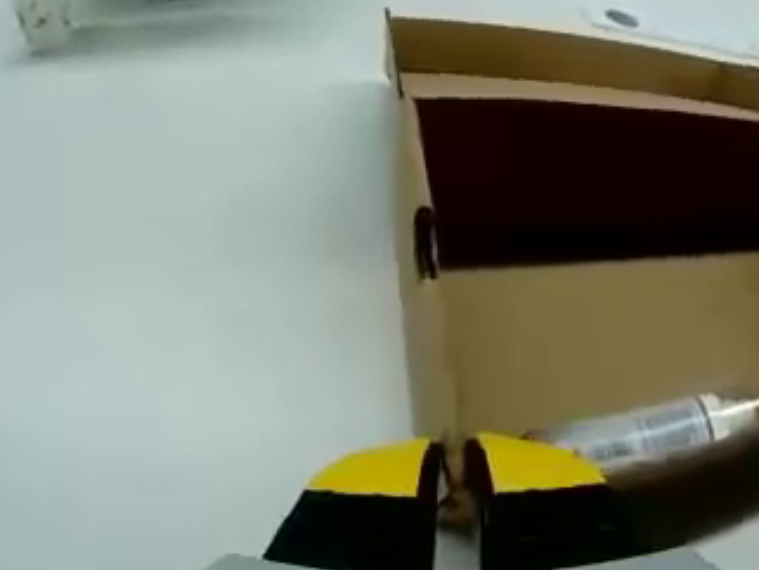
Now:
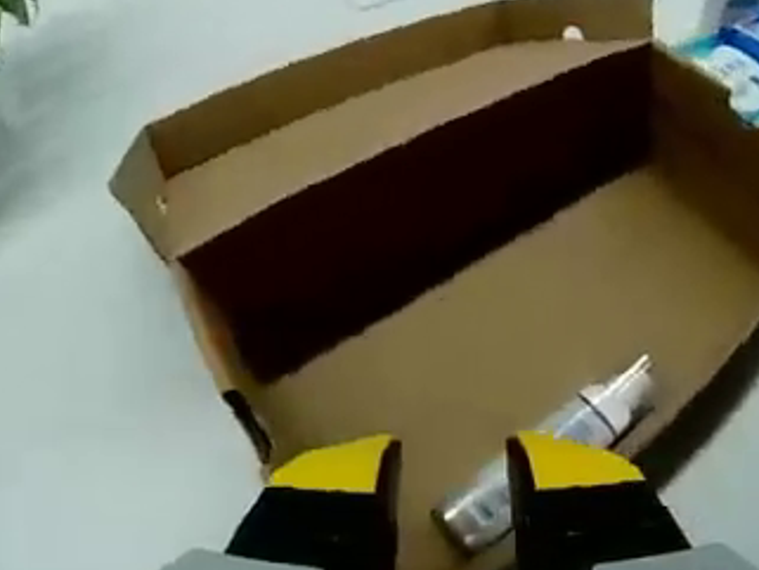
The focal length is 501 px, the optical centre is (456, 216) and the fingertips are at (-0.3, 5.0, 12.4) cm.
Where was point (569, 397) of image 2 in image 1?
[688, 396]
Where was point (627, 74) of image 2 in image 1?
out of view
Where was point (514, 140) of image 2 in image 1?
[711, 162]
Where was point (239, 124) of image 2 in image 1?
[473, 55]
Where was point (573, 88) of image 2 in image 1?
out of view
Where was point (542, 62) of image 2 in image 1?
[749, 114]
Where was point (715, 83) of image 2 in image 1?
out of view
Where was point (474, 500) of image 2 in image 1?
[589, 443]
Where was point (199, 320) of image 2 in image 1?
[415, 150]
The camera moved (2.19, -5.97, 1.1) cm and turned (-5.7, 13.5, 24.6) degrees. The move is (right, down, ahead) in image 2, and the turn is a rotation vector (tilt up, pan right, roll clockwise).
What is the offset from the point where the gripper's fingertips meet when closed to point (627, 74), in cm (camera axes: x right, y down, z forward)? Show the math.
In image 1: out of view, so can't triangulate
Estimated depth ≈ 28.4 cm
Right of the camera ≈ 10.4 cm
Down from the camera ≈ -8.6 cm
From the fingertips = (right, down, depth) - fingertips = (10.4, -8.6, 28.4) - (-0.3, 5.0, 12.4) = (10.7, -13.6, 16.0) cm
Would closing now pinch that exact spot? no
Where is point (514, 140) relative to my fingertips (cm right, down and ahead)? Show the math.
In image 1: (711, 162)
Lens distortion: too large to triangulate
Estimated depth ≈ 25.8 cm
Right of the camera = (x - centre x) * depth / focal length = (514 - 456) * 25.8 / 501 = 3.0 cm
Down from the camera = (y - centre y) * depth / focal length = (140 - 216) * 25.8 / 501 = -3.9 cm
From the fingertips = (right, down, depth) - fingertips = (3.0, -3.9, 25.8) - (-0.3, 5.0, 12.4) = (3.3, -8.9, 13.4) cm
Would closing now pinch that exact spot? no
